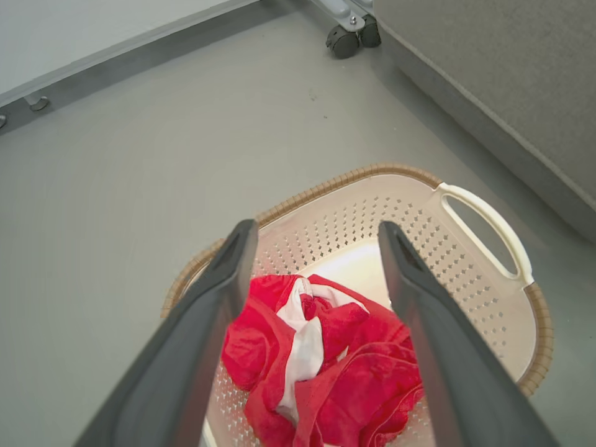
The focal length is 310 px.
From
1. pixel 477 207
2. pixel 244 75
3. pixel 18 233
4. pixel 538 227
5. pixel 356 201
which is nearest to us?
pixel 477 207

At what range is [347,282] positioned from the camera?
1.316 feet

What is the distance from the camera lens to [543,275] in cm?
39.4

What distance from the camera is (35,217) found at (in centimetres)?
48.8

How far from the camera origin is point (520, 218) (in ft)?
1.410

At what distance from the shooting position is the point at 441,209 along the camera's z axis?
0.299 metres

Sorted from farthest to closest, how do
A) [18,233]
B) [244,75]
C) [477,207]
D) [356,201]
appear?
[244,75] > [18,233] > [356,201] > [477,207]

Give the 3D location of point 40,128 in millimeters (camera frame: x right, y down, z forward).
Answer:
(-489, -180, 570)

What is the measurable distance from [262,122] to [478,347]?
526mm

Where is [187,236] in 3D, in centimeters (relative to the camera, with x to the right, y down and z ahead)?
(-16.2, 1.9, 45.7)

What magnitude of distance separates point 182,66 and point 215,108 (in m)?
0.154

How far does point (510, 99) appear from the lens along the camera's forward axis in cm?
33.4

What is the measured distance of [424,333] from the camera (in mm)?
71

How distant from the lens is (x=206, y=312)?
7.4 centimetres

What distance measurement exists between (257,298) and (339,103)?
0.383 m

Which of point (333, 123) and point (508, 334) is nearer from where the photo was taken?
point (508, 334)

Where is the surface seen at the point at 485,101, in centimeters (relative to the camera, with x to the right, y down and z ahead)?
(23.7, -15.5, 36.6)

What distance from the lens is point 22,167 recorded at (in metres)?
0.534

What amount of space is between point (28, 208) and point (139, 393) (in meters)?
0.606

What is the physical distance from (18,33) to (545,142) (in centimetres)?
75.8

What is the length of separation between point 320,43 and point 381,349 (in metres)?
0.593

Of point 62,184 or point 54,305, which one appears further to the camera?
point 62,184

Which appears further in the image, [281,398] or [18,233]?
[18,233]
